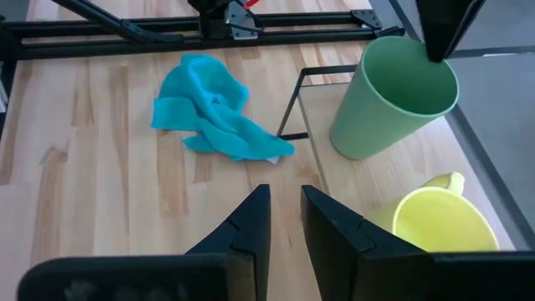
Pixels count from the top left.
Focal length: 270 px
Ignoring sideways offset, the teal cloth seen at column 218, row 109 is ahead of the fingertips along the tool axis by 35.3 cm.
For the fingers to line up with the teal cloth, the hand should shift 9.1 cm left.
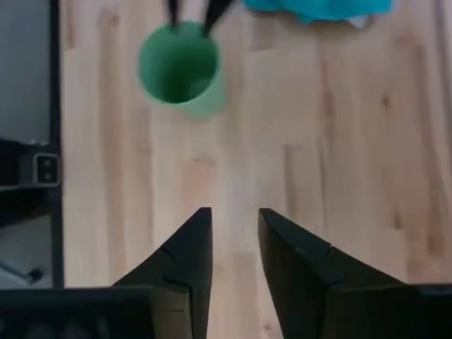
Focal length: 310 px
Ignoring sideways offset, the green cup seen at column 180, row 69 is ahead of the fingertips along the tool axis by 30.2 cm.
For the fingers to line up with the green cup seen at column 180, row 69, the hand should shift 5.2 cm left.
